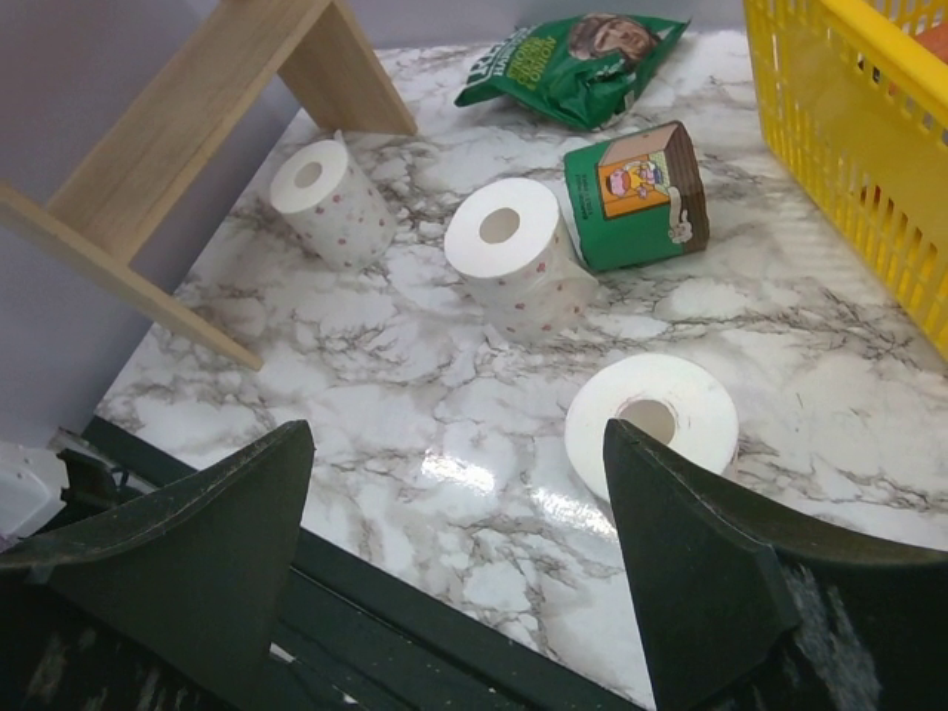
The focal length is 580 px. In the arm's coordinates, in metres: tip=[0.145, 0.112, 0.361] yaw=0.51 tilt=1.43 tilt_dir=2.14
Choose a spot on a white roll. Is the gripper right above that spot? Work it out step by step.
White roll: pixel (662, 393)
Going straight down, the gripper lands at: (646, 615)
Offset right in the image ~ 0.045 m
Offset up in the image ~ 0.118 m
Image right, in the arm's axes = (cos(yaw), sin(yaw)) = (cos(0.51), sin(0.51)) = (0.873, 0.488)
Image up, in the arm's axes = (-sin(yaw), cos(yaw)) = (-0.488, 0.873)
Move = offset right * image right + offset up * image up = 0.045 * (0.873, 0.488) + 0.118 * (-0.488, 0.873) = (-0.018, 0.125) m
Target = tip + move = (0.145, 0.112) + (-0.018, 0.125) = (0.127, 0.237) m
Length of the move = sqrt((-0.018)**2 + 0.125**2) = 0.126 m
Lined up (within 0.02 m)? 0.126 >= 0.02, so no
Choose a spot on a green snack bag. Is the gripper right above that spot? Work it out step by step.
Green snack bag: pixel (637, 191)
Going straight down, the gripper lands at: (646, 615)
Offset right in the image ~ 0.056 m
Offset up in the image ~ 0.310 m
Image right, in the arm's axes = (cos(yaw), sin(yaw)) = (cos(0.51), sin(0.51)) = (0.873, 0.488)
Image up, in the arm's axes = (-sin(yaw), cos(yaw)) = (-0.488, 0.873)
Move = offset right * image right + offset up * image up = 0.056 * (0.873, 0.488) + 0.310 * (-0.488, 0.873) = (-0.102, 0.298) m
Target = tip + move = (0.145, 0.112) + (-0.102, 0.298) = (0.043, 0.410) m
Length of the move = sqrt((-0.102)**2 + 0.298**2) = 0.315 m
Lined up (within 0.02 m)? 0.315 >= 0.02, so no
